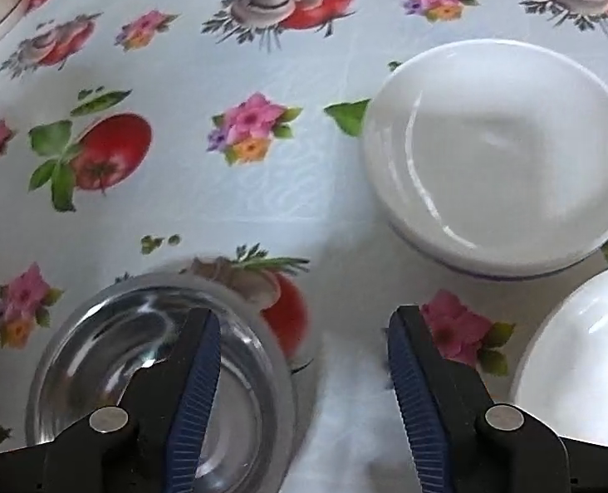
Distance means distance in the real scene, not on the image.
Input: Next, the distance between point [583, 109] and point [124, 332].
Output: Estimated: 22.7 centimeters.
Input: Next, the distance between point [232, 50] and point [56, 261].
Output: Estimated: 19.3 centimeters.
Input: Next, the distance between point [488, 18] and point [30, 301].
Output: Estimated: 35.4 centimeters.
Input: Point [56, 261] is less than 10 centimeters from camera, true?
Output: No
Input: Compute the depth of point [30, 301] in camera coordinates.
Output: About 28.5 centimeters from the camera.
Input: What's the camera's distance to point [488, 18]?
Output: Maybe 30.8 centimeters.
Input: Quick sanity check: point [221, 141] more than 20 centimeters out from the camera?
Output: Yes
Input: Looking at this photo, what's the depth of point [232, 50]?
Output: Approximately 35.0 centimeters.
